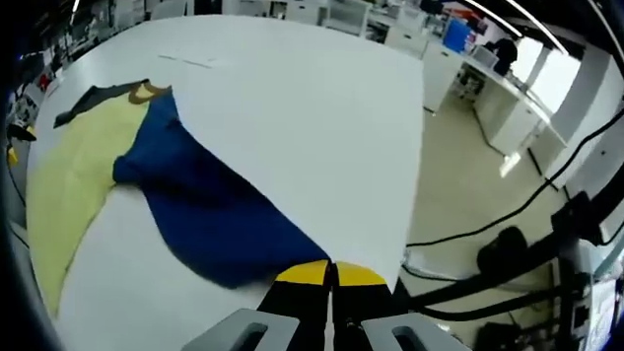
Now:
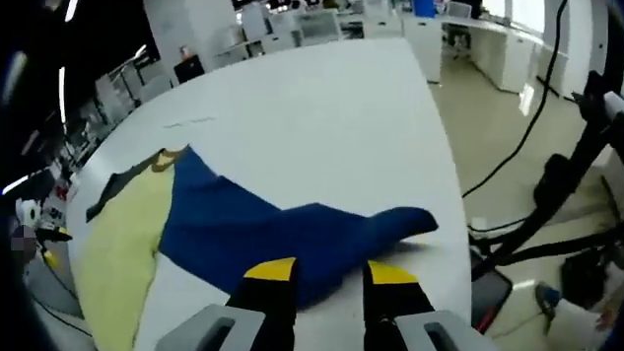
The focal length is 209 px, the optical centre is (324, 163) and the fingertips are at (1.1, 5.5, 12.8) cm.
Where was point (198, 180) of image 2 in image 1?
[166, 128]
